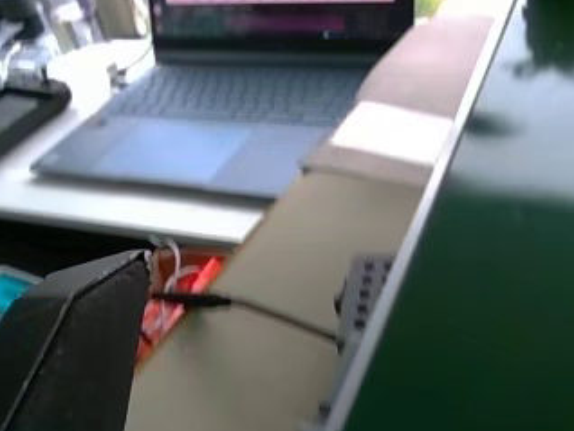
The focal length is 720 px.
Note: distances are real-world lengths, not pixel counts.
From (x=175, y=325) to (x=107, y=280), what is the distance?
1.028 feet

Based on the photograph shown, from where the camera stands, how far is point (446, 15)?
0.66 metres

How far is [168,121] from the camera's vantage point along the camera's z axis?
774 mm

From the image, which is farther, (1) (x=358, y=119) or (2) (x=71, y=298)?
(1) (x=358, y=119)

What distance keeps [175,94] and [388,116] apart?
37.2 cm

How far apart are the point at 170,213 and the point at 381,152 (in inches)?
9.32

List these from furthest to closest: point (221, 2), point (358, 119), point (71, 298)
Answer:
point (221, 2) > point (358, 119) > point (71, 298)

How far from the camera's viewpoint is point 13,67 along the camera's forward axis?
1297mm

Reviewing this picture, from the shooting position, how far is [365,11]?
77.9 cm

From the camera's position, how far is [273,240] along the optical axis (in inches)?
17.21

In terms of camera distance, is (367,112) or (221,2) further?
(221,2)

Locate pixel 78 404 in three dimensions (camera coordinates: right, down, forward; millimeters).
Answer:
(-22, 20, 76)

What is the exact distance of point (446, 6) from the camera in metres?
0.68

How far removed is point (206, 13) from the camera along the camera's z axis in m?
0.87

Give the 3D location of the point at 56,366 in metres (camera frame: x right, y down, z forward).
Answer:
(-0.023, 0.015, 0.071)

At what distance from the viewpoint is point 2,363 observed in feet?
0.23

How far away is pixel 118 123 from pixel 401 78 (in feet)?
1.18

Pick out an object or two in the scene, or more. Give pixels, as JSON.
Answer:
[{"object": "conveyor belt", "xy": [475, 352]}, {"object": "laptop", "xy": [269, 9]}]
